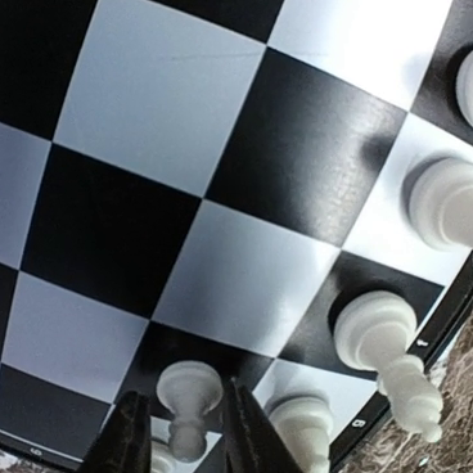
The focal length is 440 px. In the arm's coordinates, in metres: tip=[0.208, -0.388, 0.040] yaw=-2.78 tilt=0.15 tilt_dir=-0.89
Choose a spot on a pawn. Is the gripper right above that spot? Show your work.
Pawn: at (190, 400)
Going straight down, the gripper lands at: (186, 407)
Error right in the picture ≈ 0.001 m
Error up in the picture ≈ 0.003 m
Picture right, in the arm's axes = (cos(yaw), sin(yaw)) = (cos(-2.78), sin(-2.78)) = (-0.935, -0.354)
Picture up, in the arm's axes = (-sin(yaw), cos(yaw)) = (0.354, -0.935)
Move = error right · picture right + error up · picture up = 0.001 · (-0.935, -0.354) + 0.003 · (0.354, -0.935) = (0.000, -0.003) m
New position = tip + move = (0.208, -0.388) + (0.000, -0.003) = (0.208, -0.391) m
Distance to move = √(0.000² + (-0.003)²) = 0.003 m
Lined up (within 0.02 m)? 0.003 < 0.02, so yes
